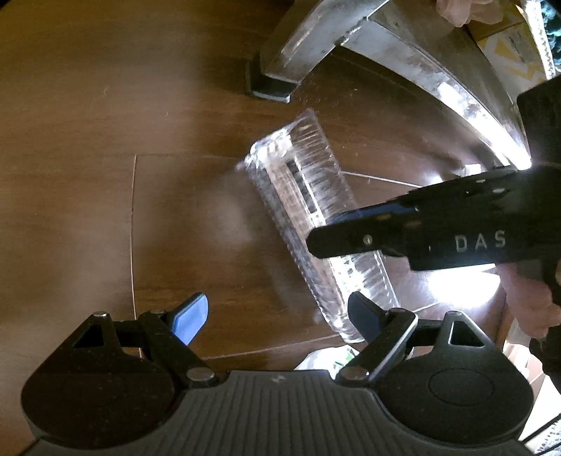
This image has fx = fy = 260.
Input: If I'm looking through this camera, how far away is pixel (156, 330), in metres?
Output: 0.077 m
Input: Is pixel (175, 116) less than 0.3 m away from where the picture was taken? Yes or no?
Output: yes
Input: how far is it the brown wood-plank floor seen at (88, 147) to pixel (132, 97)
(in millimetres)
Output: 49 mm
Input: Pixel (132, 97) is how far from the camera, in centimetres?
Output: 15.3 cm
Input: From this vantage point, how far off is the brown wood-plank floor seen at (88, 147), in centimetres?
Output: 14.1 cm
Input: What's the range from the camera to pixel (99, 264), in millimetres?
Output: 145 mm
